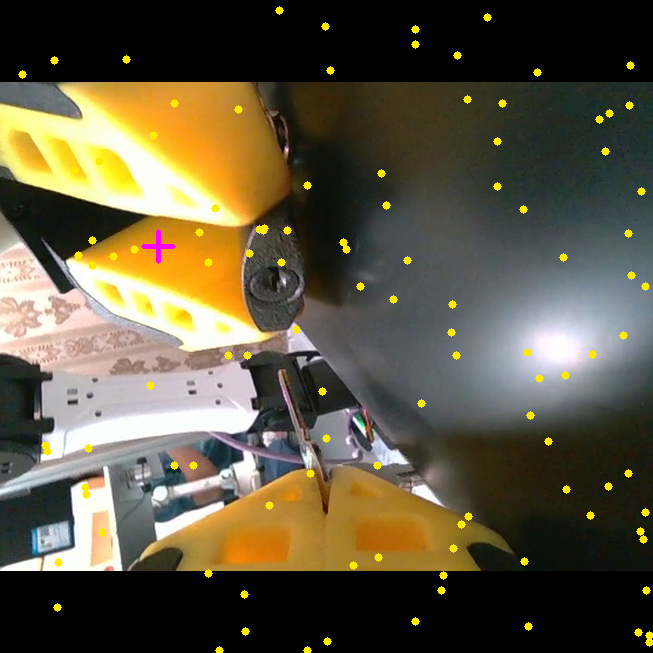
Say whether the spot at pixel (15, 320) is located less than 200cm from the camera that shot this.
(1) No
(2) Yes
(2) Yes

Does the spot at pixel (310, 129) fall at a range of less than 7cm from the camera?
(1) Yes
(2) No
(2) No

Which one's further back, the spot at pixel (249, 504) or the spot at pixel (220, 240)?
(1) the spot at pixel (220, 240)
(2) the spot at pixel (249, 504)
(1) the spot at pixel (220, 240)

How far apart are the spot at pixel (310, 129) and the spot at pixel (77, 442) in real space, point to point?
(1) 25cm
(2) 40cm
(2) 40cm

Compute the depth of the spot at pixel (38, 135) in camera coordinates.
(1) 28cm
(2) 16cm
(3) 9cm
(3) 9cm

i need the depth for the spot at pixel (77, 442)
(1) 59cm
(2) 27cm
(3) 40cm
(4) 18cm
(3) 40cm

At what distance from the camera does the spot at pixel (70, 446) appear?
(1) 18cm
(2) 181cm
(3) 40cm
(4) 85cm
(3) 40cm

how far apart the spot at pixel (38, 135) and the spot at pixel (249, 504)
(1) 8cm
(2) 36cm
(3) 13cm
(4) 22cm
(1) 8cm

